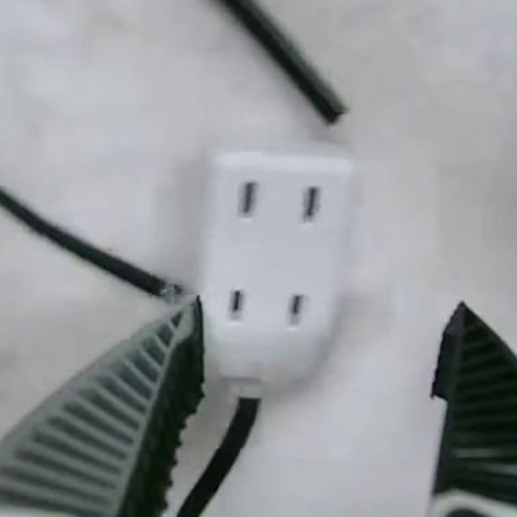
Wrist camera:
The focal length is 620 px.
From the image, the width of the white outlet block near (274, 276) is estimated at 0.030 m.
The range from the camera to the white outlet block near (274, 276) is 0.131 m.
